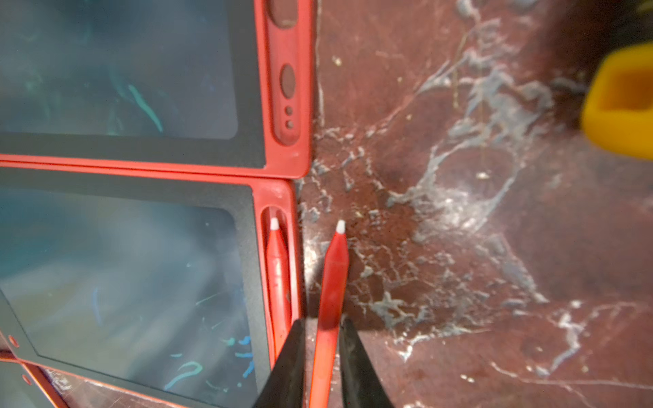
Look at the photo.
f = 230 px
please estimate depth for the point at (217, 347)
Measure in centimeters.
About 11.9 centimetres.
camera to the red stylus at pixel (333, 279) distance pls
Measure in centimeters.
About 8.8 centimetres.
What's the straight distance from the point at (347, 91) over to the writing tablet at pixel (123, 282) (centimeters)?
About 13.9 centimetres.
